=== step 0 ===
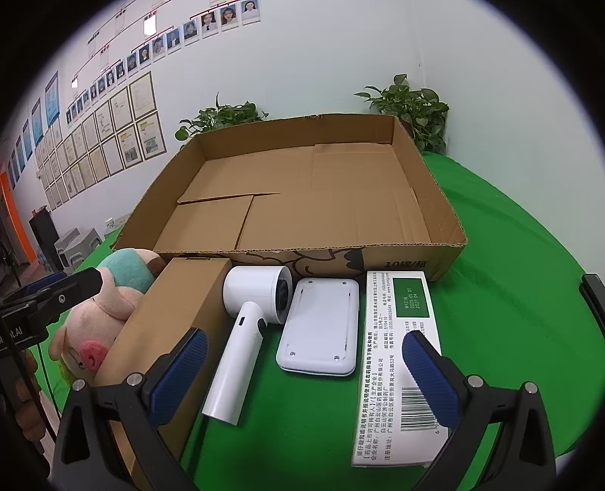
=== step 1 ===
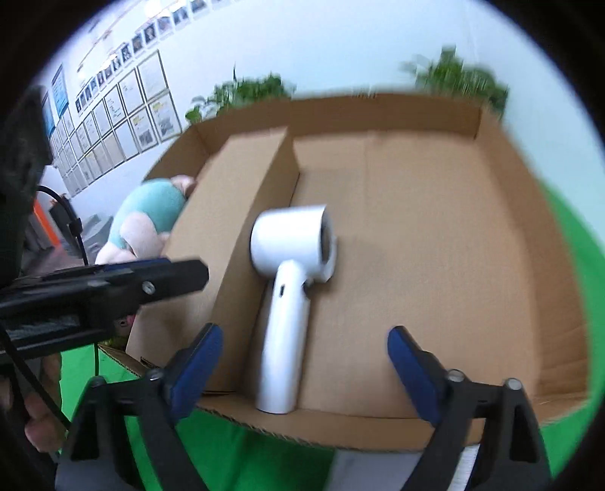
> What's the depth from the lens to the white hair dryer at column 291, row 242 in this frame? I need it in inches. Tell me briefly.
It's 6.8in away.
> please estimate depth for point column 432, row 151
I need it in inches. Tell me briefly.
About 9.7in from the camera.
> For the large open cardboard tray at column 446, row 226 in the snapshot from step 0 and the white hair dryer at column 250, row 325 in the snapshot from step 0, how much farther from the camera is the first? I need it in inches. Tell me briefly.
Approximately 1.8in.
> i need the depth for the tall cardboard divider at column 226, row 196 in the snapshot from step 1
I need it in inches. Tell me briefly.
Roughly 8.0in from the viewpoint.
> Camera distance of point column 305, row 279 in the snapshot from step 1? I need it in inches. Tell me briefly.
I'd estimate 6.9in.
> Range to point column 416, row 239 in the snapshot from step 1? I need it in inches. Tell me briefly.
Roughly 7.9in from the viewpoint.
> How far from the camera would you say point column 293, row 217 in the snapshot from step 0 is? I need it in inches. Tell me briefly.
I'd estimate 13.7in.
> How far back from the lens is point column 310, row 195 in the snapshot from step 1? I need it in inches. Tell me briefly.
Estimated at 10.1in.
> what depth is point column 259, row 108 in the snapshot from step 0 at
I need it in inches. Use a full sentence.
Point column 259, row 108 in the snapshot from step 0 sits about 43.2in away.
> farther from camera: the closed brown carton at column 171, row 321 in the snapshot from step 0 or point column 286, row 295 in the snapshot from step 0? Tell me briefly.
point column 286, row 295 in the snapshot from step 0
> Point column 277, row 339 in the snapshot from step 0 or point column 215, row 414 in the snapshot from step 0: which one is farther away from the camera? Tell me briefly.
Probably point column 277, row 339 in the snapshot from step 0.
